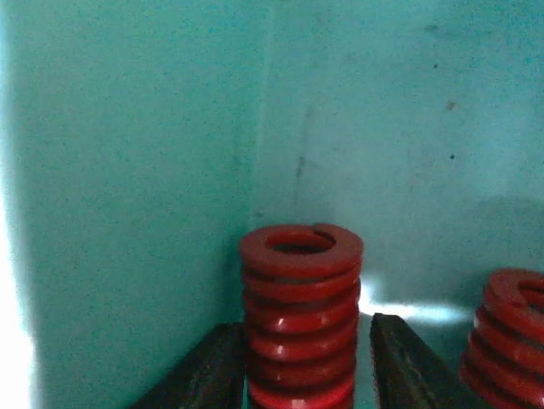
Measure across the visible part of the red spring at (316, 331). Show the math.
Physical span ≈ 2.5 cm
Edge pixels: (246, 331), (356, 331)
Span in the image = 356 − 246 = 110 px
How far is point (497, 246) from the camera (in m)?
0.096
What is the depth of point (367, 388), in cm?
11.3
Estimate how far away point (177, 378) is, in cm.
6.2
